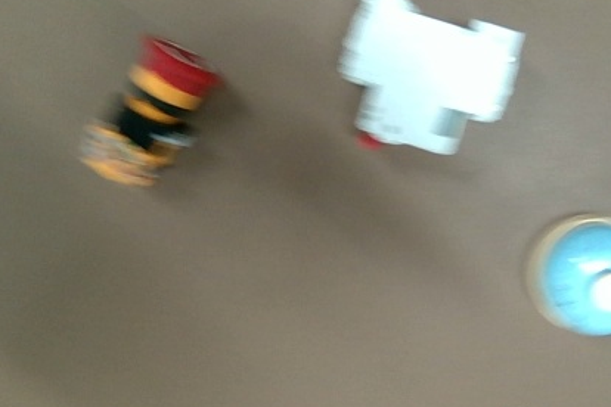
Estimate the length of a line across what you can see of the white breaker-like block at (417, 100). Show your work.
Real span ≈ 5.9 cm
Edge pixels: (405, 143), (441, 23)
Apparent span = sqrt((441 - 405)^2 + (143 - 23)^2) = 125 px
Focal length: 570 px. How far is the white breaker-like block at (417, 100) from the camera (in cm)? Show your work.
Depth = focal length * real span / apparent span = 570 * 5.9 / 125 = 26.9 cm
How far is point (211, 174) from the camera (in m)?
0.33
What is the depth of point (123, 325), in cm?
34.7
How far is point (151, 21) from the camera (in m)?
0.32
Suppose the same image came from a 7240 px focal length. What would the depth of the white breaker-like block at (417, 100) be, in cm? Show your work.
Depth = focal length * real span / apparent span = 7240 * 5.9 / 125 = 341.7 cm
